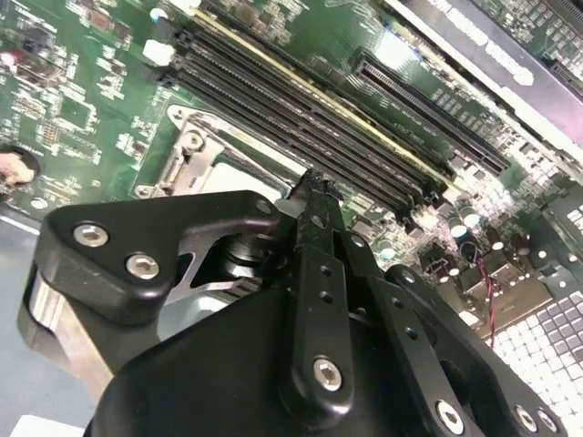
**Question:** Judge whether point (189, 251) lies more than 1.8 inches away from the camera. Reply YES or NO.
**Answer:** YES

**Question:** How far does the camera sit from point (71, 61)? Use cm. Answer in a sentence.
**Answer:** The range from the camera to point (71, 61) is 16.5 centimeters.

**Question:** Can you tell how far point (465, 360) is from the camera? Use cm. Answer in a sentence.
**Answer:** The distance between the lens and point (465, 360) is 9.1 centimeters.

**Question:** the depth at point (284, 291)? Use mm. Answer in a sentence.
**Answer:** The depth of point (284, 291) is 88 millimeters.

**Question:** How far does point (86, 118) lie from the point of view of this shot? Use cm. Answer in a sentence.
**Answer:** From where the picture was taken, point (86, 118) is about 18.3 centimeters away.

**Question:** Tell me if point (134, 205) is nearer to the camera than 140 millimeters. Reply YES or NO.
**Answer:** YES

